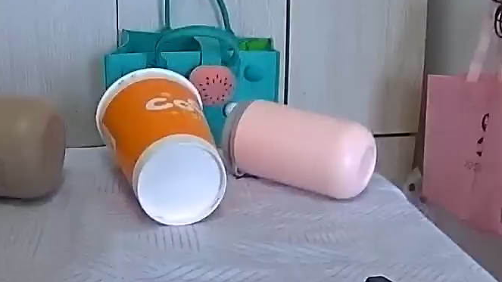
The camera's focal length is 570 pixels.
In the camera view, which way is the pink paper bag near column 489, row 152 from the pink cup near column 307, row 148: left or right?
right
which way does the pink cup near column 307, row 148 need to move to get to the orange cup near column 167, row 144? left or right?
left
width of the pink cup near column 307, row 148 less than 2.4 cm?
no
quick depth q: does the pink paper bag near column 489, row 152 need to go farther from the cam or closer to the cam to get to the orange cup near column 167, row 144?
closer
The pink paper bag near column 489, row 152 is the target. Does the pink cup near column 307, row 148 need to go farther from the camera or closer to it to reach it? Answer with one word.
farther
